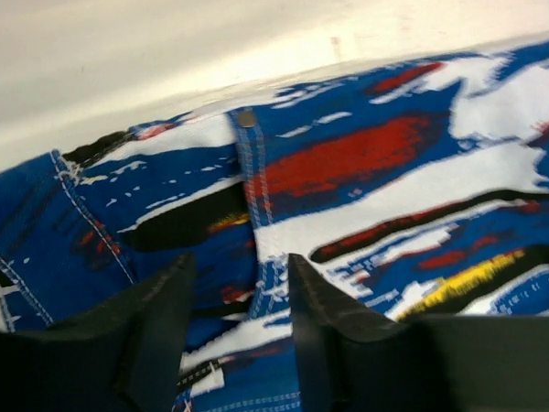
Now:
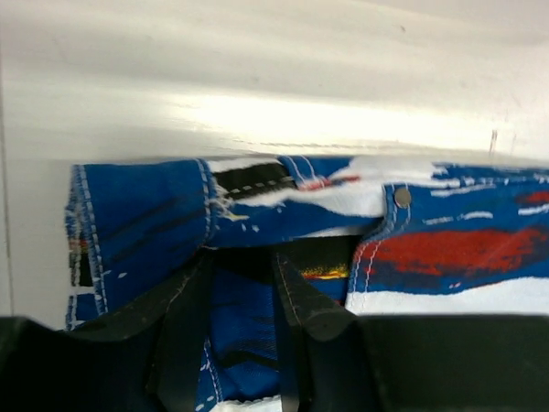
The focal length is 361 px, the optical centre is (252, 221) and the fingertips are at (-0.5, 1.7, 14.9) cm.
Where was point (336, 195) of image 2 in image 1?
[181, 135]
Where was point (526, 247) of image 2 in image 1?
[413, 136]
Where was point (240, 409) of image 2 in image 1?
[190, 359]
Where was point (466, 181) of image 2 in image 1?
[309, 88]
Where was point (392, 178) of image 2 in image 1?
[233, 105]
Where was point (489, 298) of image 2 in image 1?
[400, 195]
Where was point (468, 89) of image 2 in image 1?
[289, 8]
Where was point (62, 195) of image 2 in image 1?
out of view
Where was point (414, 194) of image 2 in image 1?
[258, 113]
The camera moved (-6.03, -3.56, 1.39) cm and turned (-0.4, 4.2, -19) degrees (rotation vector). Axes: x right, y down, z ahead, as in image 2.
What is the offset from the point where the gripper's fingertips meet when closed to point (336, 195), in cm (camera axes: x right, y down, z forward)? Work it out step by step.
Same point in image 1: (181, 135)
Lens distortion: small
Without the rotation = (181, 135) rotated by (0.4, -4.2, 19) degrees = (186, 108)
Shift in x = 186 − 336 = -150 px
Pixels from centre = 186 − 252 = -66 px
Depth = (focal length × move right − pixels from centre × move ahead) / shift = (361 × (-6.03) − (-66) × 1.39) / (-150) = (-2176.83 − (-91.74)) / (-150) = -2085.09 / (-150) = 13.9 cm
Right of the camera = (x − centre x) × depth / focal length = (336 − 252) × 13.9 / 361 = 3.2 cm
Down from the camera = (y − centre y) × depth / focal length = (195 − 221) × 13.9 / 361 = -1.0 cm
From the fingertips = (right, down, depth) − fingertips = (3.2, -1.0, 13.9) − (-0.5, 1.7, 14.9) = (3.7, -2.7, -1.0) cm
Between the fingers? no
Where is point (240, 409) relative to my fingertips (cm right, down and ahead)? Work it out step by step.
Same point in image 1: (190, 359)
Lens distortion: small
Without the rotation = (190, 359) rotated by (0.4, -4.2, 19) degrees = (121, 326)
Shift in x = 121 − 240 = -119 px
Pixels from centre = 121 − 252 = -131 px
Depth = (focal length × move right − pixels from centre × move ahead) / shift = (361 × (-6.03) − (-131) × 1.39) / (-119) = (-2176.83 − (-182.09)) / (-119) = -1994.74 / (-119) = 16.8 cm
Right of the camera ≈ -0.6 cm
Down from the camera ≈ 8.9 cm
From the fingertips = (right, down, depth) − fingertips = (-0.6, 8.9, 16.8) − (-0.5, 1.7, 14.9) = (-0.1, 7.2, 1.9) cm
Between the fingers? no
